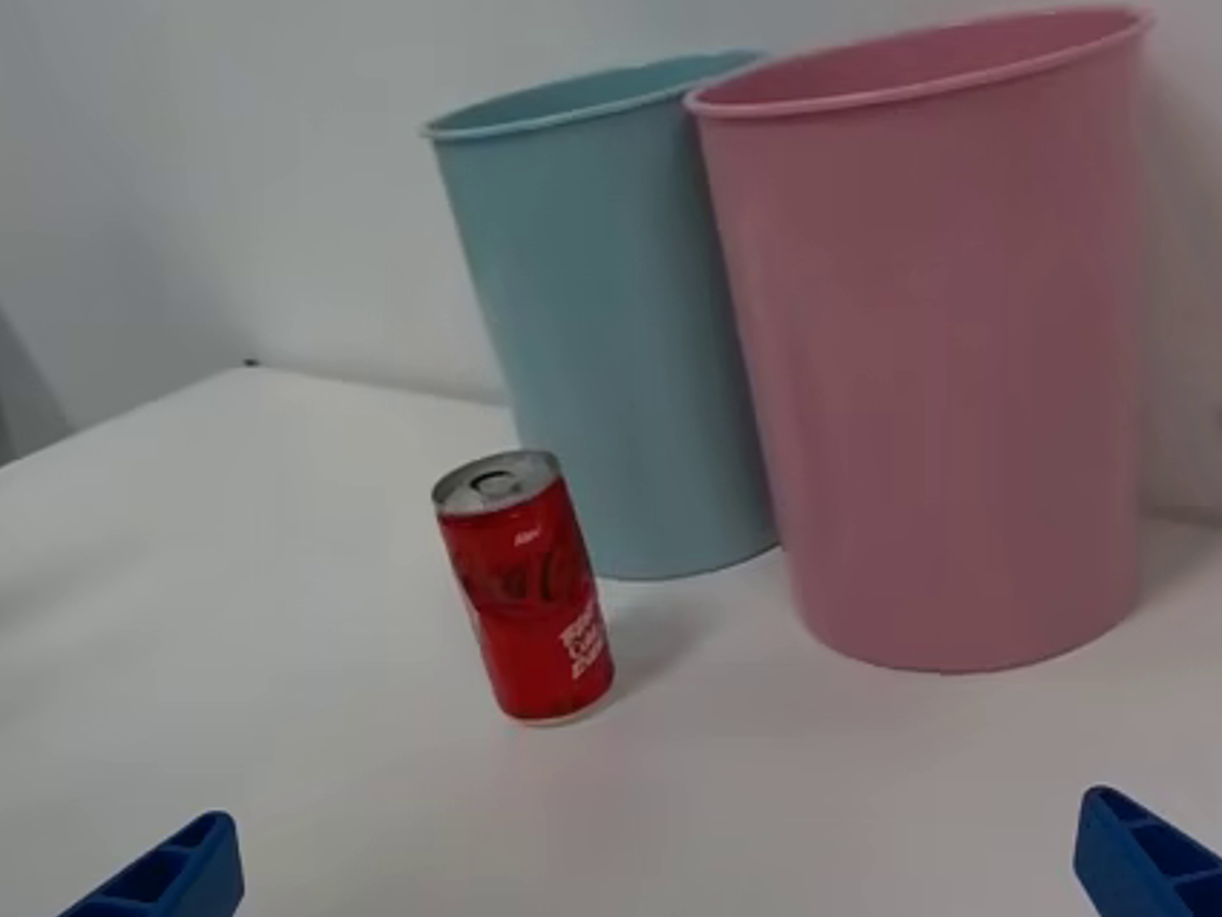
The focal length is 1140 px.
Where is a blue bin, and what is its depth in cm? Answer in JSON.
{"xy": [605, 334], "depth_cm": 49.8}
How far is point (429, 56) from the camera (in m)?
0.698
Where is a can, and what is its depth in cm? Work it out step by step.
Position in the image: (536, 590)
Edges: (487, 459), (572, 715)
Apparent span = sqrt((572 - 487)^2 + (715 - 459)^2) = 270 px
Actual span ≈ 11.0 cm
Distance = focal length * actual span / apparent span = 1140 * 11.0 / 270 = 46.4 cm
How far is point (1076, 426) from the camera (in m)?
0.397
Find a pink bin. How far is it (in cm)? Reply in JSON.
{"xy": [956, 363], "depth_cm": 38.0}
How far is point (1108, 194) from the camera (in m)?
0.366
